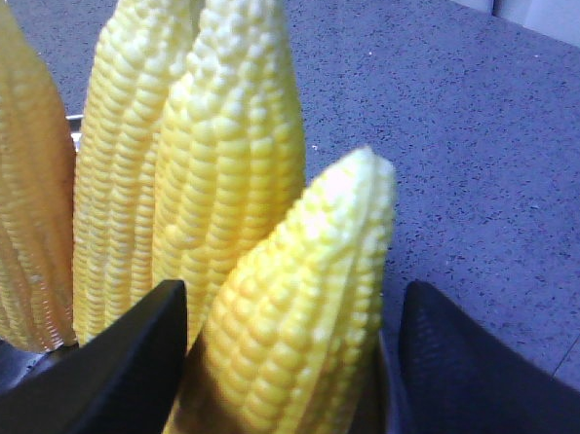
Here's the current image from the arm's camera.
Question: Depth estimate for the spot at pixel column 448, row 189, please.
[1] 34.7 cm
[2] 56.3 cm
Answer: 1

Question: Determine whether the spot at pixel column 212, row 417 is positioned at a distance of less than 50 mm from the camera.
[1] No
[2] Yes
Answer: 1

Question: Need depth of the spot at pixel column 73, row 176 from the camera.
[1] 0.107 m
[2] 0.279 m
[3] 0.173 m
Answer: 3

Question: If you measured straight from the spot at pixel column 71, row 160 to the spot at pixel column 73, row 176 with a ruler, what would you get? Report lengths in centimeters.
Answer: 0.6 cm

